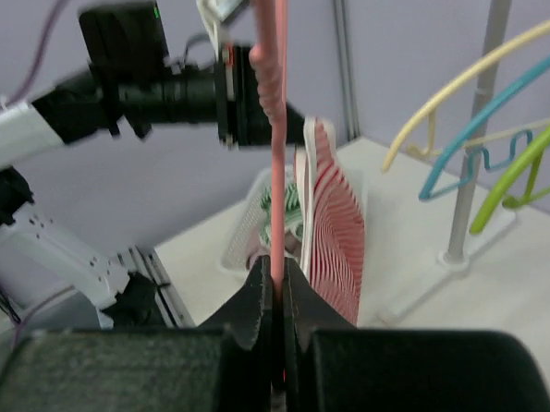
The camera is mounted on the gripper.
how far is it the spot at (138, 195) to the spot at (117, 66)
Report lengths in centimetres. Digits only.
58.0

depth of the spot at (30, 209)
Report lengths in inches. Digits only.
20.7

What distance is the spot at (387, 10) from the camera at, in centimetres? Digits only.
82.5

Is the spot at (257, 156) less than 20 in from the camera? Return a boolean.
False

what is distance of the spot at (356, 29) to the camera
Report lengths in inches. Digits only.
36.9

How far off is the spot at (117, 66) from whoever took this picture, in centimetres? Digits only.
34.9

